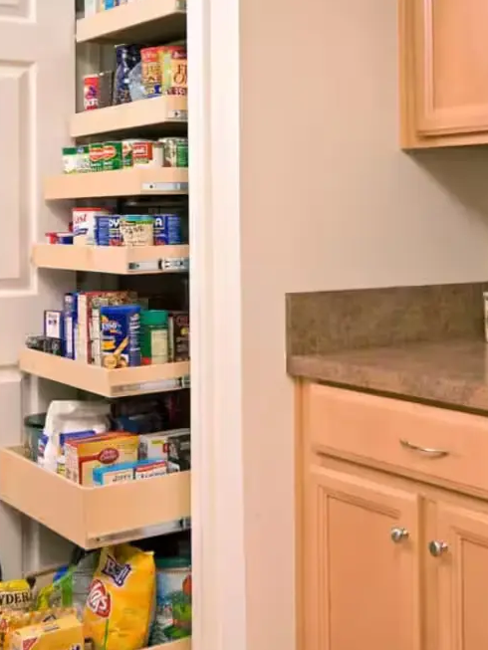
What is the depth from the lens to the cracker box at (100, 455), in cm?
233.2
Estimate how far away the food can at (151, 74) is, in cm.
241.2
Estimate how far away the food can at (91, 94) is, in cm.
265.0
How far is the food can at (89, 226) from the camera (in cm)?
246.1
